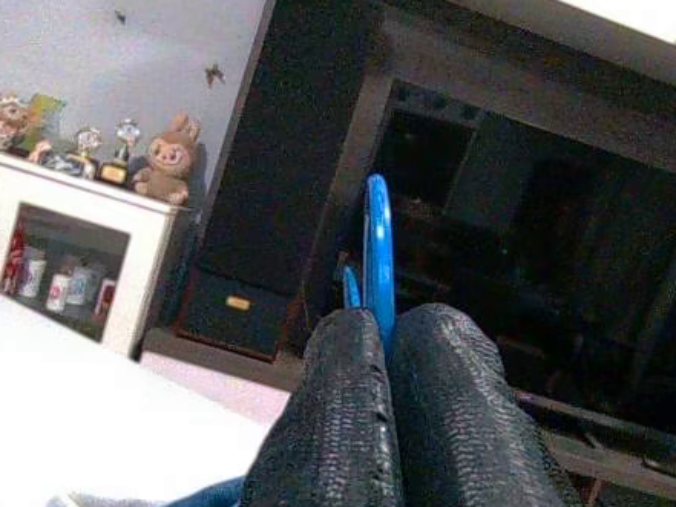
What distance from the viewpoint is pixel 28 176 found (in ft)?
4.034

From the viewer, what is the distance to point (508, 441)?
6.2 cm

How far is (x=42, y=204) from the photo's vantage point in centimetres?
123.1

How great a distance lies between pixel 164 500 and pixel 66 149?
54.07 inches

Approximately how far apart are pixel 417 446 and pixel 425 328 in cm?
2.3

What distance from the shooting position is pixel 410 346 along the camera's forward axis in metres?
0.085

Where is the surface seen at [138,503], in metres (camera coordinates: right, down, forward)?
(-0.108, 0.135, 0.332)

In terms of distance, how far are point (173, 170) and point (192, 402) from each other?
0.946 m

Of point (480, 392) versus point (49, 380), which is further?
point (49, 380)

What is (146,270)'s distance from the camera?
4.089 ft

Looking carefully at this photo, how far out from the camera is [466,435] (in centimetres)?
6.3

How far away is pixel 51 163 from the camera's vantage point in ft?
4.669

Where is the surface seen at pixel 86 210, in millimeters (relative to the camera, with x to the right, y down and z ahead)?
(-498, -85, 1234)

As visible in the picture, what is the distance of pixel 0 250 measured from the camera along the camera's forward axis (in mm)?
1231

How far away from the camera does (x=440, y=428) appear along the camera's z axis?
0.214ft

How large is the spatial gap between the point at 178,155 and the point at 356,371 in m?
1.499

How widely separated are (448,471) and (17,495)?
30.4cm

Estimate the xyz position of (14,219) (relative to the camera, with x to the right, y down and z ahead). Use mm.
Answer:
(-641, -67, 1233)
